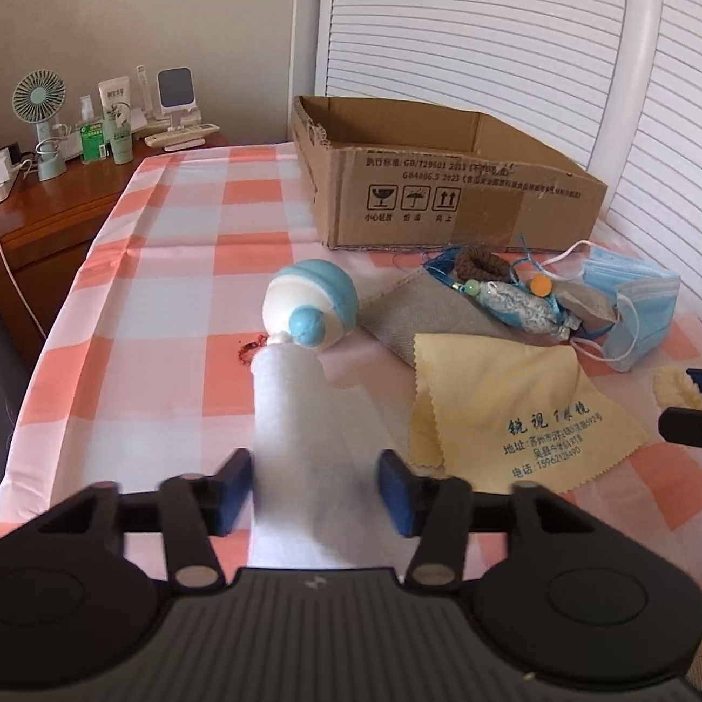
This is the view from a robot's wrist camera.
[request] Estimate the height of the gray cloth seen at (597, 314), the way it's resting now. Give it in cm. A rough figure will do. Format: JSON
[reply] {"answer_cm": 4}
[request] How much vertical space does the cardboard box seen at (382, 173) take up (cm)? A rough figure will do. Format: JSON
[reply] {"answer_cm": 8}
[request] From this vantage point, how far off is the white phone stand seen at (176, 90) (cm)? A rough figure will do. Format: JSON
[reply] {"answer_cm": 57}
